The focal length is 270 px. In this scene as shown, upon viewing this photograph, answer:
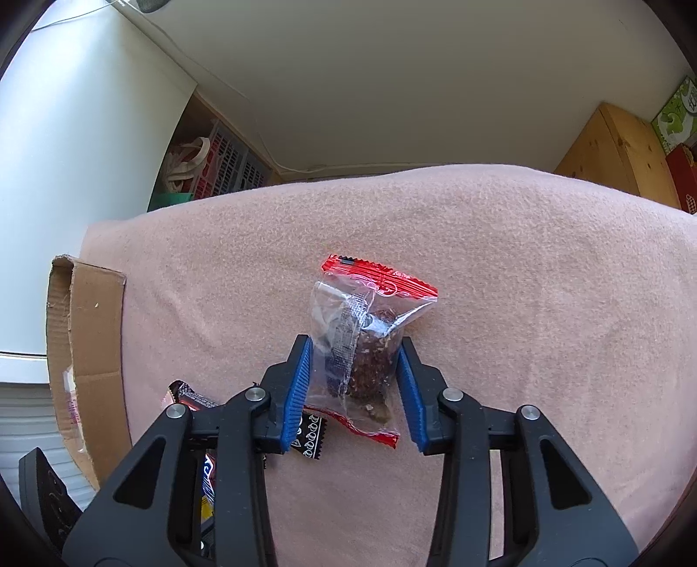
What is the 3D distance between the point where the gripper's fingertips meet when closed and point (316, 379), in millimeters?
24

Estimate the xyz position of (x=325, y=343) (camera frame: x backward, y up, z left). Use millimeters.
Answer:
(-112, -28, 11)

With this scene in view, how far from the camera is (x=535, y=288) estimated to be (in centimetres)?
11.1

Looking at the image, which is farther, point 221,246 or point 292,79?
point 292,79

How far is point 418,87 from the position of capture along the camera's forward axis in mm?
479

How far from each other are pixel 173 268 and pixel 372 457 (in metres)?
0.19

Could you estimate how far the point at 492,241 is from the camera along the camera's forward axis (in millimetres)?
121

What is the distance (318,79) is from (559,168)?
2.603 ft

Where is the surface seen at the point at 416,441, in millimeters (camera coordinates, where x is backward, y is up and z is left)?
(-71, -51, -21)

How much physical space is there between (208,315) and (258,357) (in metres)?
0.05

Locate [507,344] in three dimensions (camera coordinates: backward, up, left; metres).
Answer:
(-0.112, -0.033, -0.076)

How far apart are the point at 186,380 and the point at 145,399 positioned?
0.248ft

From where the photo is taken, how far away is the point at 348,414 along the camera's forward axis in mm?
113

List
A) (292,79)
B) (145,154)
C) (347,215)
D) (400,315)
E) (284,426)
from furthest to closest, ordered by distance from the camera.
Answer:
(292,79)
(145,154)
(347,215)
(400,315)
(284,426)

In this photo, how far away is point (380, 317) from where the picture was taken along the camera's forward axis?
0.357 feet

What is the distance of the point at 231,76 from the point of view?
43.9 centimetres

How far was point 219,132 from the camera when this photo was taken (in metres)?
0.59

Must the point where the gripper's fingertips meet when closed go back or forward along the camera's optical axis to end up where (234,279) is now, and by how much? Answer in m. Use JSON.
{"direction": "forward", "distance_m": 0.028}

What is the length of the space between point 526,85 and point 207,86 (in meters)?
0.75

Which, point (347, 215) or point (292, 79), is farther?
point (292, 79)

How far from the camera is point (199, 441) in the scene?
6.2 centimetres

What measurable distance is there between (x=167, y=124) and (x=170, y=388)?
0.55 m

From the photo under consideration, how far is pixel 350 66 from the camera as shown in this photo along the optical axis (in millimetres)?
435

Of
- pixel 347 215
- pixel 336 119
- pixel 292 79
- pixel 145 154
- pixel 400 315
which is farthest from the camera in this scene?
pixel 336 119

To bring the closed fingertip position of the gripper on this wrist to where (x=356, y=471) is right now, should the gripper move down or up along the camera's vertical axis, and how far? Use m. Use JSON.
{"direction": "down", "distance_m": 0.072}

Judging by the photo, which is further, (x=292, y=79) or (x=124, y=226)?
(x=292, y=79)

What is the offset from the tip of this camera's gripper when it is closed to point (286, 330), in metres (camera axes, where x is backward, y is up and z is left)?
(-0.014, 0.007, 0.036)
